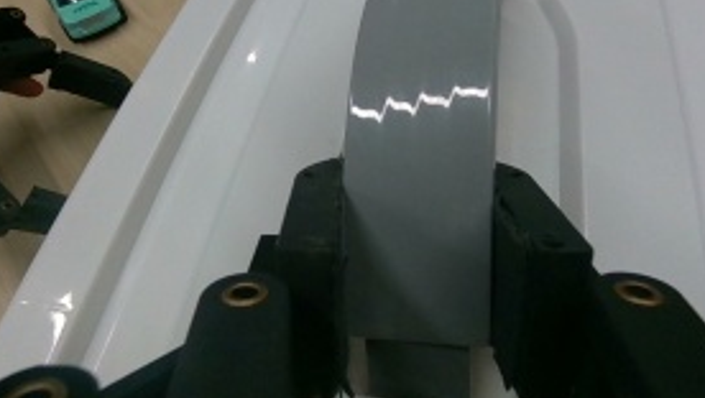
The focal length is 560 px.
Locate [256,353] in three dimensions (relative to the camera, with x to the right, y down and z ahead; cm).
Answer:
(-1.0, 1.7, 6.1)

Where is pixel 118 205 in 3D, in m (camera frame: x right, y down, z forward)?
(-0.079, 0.002, 0.188)

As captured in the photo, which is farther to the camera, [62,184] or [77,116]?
[77,116]

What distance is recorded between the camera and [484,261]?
0.300 feet

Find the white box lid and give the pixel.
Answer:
(639, 118)

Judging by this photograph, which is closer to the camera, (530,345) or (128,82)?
(530,345)

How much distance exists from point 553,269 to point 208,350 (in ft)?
0.149

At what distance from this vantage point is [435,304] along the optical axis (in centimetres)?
9.5

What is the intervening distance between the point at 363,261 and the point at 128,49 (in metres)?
0.319

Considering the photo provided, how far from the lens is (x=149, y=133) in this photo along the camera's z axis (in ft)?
0.670

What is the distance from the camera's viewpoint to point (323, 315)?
0.076 meters

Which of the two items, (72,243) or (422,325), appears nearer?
(422,325)

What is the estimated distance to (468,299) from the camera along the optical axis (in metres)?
0.093

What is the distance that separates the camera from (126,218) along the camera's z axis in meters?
0.187

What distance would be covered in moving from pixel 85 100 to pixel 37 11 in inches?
4.18

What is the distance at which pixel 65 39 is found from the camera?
36.4cm

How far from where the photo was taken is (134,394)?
0.211 ft
